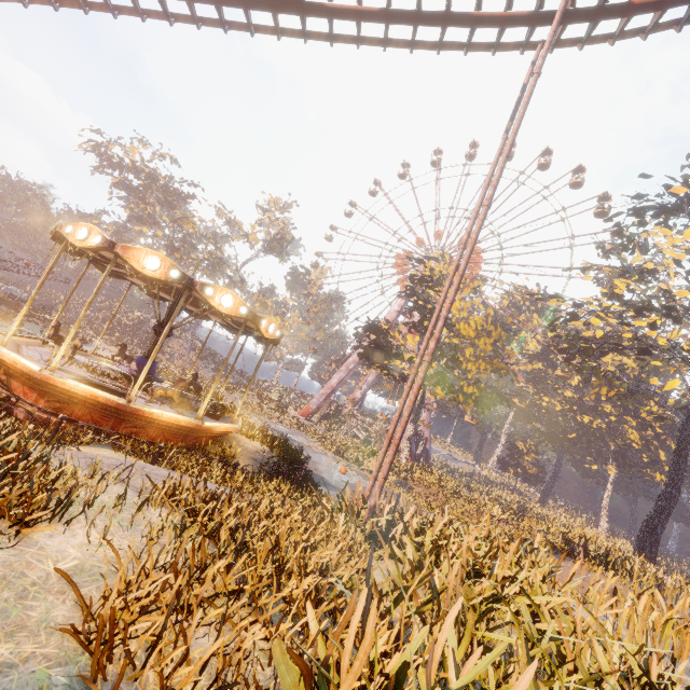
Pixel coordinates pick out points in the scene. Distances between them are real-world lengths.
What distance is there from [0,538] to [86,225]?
8.76 m

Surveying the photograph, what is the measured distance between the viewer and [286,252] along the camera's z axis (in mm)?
66625

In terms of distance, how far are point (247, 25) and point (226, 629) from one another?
53.4ft

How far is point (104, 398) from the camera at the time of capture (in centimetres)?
845

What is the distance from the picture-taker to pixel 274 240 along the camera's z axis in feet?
210

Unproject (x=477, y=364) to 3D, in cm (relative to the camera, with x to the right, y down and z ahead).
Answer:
(974, 147, 2545)

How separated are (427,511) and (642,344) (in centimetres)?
2420

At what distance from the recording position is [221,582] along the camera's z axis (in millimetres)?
3555

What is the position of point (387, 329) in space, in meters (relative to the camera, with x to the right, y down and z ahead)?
(3.80, -1.40, 30.80)

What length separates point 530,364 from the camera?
61219 millimetres

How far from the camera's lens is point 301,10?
1057 cm

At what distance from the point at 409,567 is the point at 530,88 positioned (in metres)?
11.0

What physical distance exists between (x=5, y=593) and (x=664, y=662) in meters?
10.7

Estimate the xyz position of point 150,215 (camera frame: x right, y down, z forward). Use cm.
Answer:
(-2877, -1920, 5100)

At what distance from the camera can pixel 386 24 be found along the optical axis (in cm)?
1090

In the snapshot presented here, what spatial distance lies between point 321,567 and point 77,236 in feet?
32.4

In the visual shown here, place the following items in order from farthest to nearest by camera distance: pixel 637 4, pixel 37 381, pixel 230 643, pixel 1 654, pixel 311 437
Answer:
pixel 311 437, pixel 637 4, pixel 37 381, pixel 230 643, pixel 1 654

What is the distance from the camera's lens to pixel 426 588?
530cm

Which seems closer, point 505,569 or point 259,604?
point 259,604

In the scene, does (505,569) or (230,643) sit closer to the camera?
(230,643)

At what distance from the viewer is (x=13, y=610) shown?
234 centimetres

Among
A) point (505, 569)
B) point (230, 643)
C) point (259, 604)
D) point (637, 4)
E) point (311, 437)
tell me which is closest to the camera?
point (230, 643)

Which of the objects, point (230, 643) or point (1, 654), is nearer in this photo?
point (1, 654)
